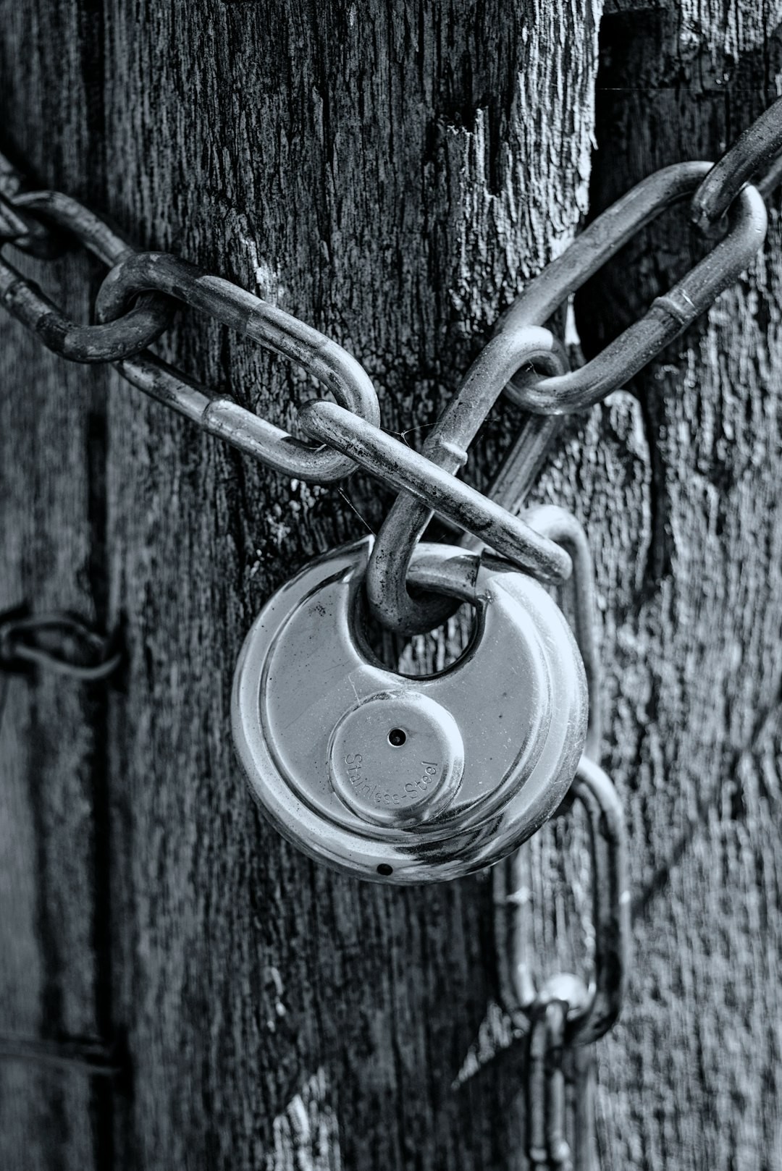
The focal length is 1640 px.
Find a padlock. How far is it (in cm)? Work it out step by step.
Pixel: (408, 731)
Edge pixels: (232, 727), (584, 717)
Span in the image = sqrt((584 - 232)**2 + (727 - 717)**2) = 352 px
Actual span ~ 7.0 cm
Depth = focal length * actual span / span in the image = 1640 * 7.0 / 352 = 32.6 cm
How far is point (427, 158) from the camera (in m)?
0.334
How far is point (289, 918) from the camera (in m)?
0.366
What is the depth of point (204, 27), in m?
0.340
